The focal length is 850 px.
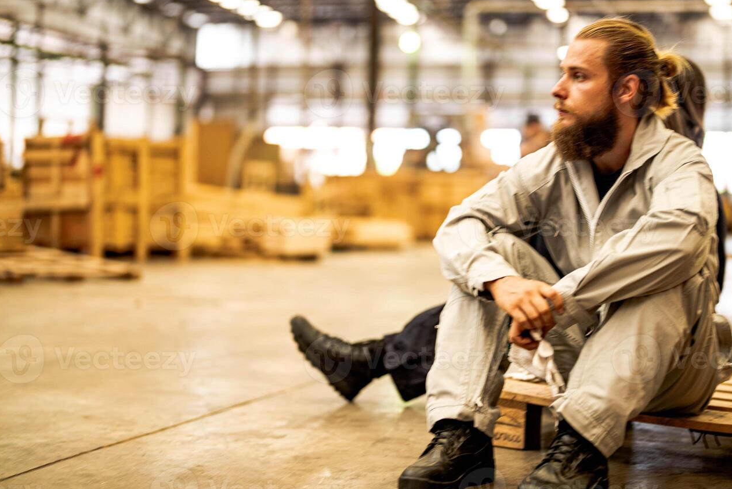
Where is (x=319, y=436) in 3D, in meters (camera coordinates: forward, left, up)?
(2.90, 0.16, -0.65)

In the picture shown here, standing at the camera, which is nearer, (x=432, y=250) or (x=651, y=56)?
(x=651, y=56)

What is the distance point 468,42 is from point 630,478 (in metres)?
18.5

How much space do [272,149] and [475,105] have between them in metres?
12.6

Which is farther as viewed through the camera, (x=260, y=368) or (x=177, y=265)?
(x=177, y=265)

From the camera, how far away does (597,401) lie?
7.04 feet

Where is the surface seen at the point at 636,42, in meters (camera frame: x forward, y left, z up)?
(2.45, -0.78, 0.58)

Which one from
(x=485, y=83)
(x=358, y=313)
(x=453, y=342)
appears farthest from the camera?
(x=485, y=83)

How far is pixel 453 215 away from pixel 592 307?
52 cm

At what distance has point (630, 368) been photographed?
2.14 meters

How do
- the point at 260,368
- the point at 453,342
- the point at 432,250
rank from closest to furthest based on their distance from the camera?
the point at 453,342 < the point at 260,368 < the point at 432,250

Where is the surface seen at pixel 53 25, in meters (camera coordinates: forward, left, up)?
(24.09, 8.84, 6.17)

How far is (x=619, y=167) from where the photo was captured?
253 cm

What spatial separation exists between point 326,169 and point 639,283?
2638cm

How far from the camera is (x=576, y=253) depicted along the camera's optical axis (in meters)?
2.53

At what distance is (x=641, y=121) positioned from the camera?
2.49m

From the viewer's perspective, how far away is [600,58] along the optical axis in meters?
2.45

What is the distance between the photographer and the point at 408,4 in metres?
25.0

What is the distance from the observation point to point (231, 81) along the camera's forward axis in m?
32.3

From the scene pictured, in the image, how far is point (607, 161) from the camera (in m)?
2.52

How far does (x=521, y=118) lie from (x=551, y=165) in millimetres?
27885

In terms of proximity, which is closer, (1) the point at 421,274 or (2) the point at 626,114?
(2) the point at 626,114

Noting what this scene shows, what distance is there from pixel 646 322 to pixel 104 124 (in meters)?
26.0
